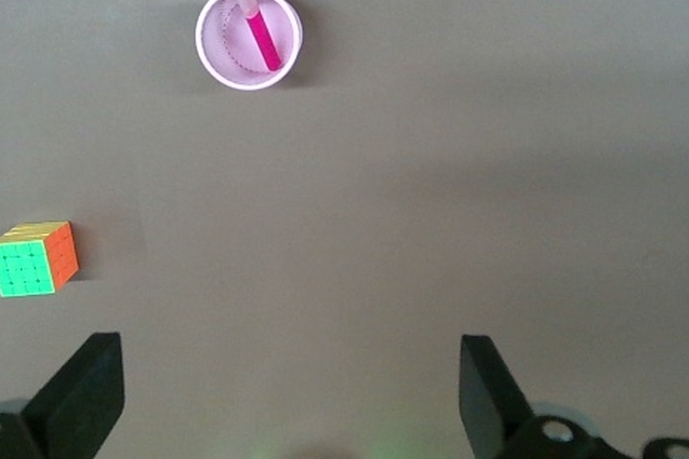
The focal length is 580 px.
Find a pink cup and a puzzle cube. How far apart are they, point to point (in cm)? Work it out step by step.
Pink cup: at (228, 51), depth ≈ 58.7 cm
Puzzle cube: at (34, 256), depth ≈ 58.4 cm
Offset in the image plane ≈ 29.0 cm
Depth offset = 58.7 - 58.4 = 0.3 cm
Distance = sqrt(offset in the image plane^2 + depth offset^2) = sqrt(29.0^2 + 0.3^2) = 29.0 cm
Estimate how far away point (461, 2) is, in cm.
57.7
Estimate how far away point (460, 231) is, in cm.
63.1
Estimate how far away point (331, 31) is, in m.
0.586
